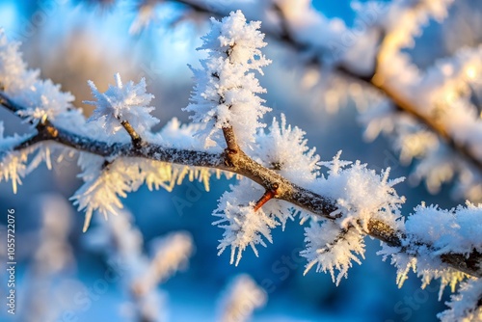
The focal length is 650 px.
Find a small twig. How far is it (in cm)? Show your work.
Location: (132, 134)
Endpoints: (123, 120), (141, 147)
Apparent span = √((141 - 123)² + (147 - 120)²) = 32 px
True span ≈ 1.0 cm
Distance = focal length · true span / apparent span = 650 · 1.0 / 32 = 20.3 cm
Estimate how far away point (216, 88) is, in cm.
17.4
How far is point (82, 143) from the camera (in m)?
0.221
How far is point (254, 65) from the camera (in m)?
0.179
